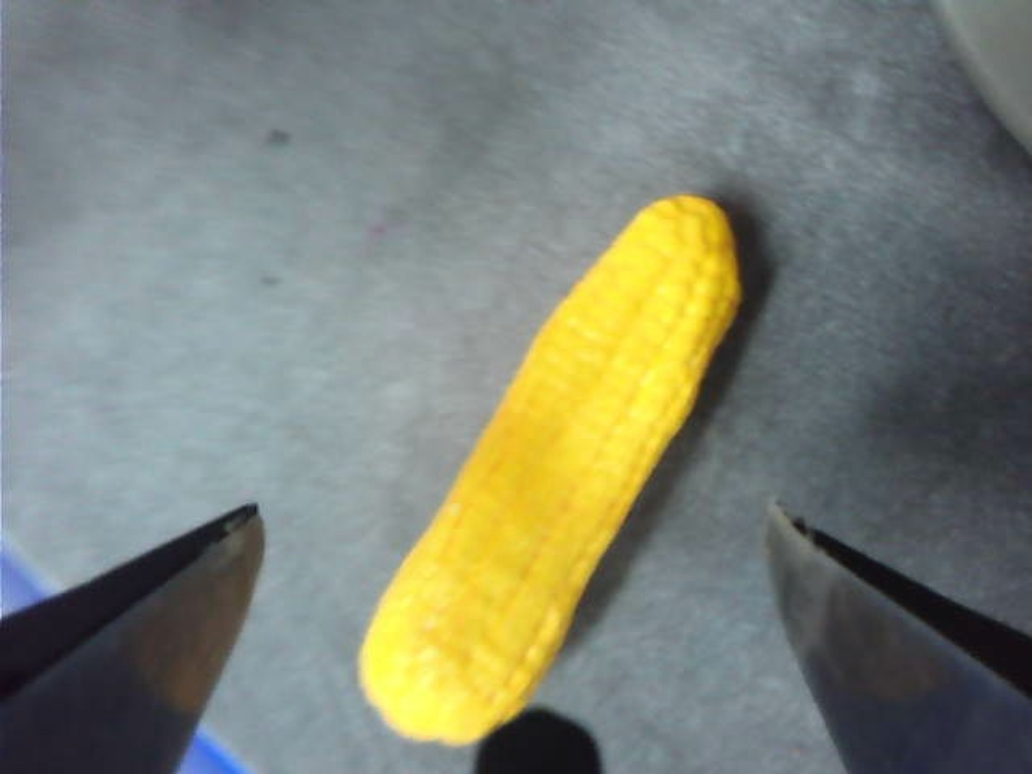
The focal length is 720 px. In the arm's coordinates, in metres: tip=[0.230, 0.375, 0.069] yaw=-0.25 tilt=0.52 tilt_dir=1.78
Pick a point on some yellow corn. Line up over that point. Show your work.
Yellow corn: pixel (471, 621)
Going straight down, the gripper lands at: (554, 514)
Offset right in the image ≈ -0.017 m
Offset up in the image ≈ -0.023 m
Image right, in the arm's axes = (cos(yaw), sin(yaw)) = (cos(-0.25), sin(-0.25)) = (0.969, -0.247)
Image up, in the arm's axes = (-sin(yaw), cos(yaw)) = (0.247, 0.969)
Move = offset right × image right + offset up × image up = -0.017 × (0.969, -0.247) + (-0.023) × (0.247, 0.969) = (-0.022, -0.018) m
Goal = tip + move = (0.230, 0.375) + (-0.022, -0.018) = (0.208, 0.357) m
Length of the move = √((-0.022)² + (-0.018)²) = 0.028 m
Lined up already (within 0.02 m)? 0.028 ≥ 0.02, so no
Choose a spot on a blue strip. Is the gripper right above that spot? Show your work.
Blue strip: pixel (23, 589)
Going straight down, the gripper lands at: (554, 514)
Offset right in the image ≈ -0.177 m
Offset up in the image ≈ -0.032 m
Image right, in the arm's axes = (cos(yaw), sin(yaw)) = (cos(-0.25), sin(-0.25)) = (0.969, -0.247)
Image up, in the arm's axes = (-sin(yaw), cos(yaw)) = (0.247, 0.969)
Move = offset right × image right + offset up × image up = -0.177 × (0.969, -0.247) + (-0.032) × (0.247, 0.969) = (-0.179, 0.013) m
Goal = tip + move = (0.230, 0.375) + (-0.179, 0.013) = (0.051, 0.388) m
Length of the move = √((-0.179)² + 0.013²) = 0.179 m
Lined up (within 0.02 m)? 0.179 ≥ 0.02, so no
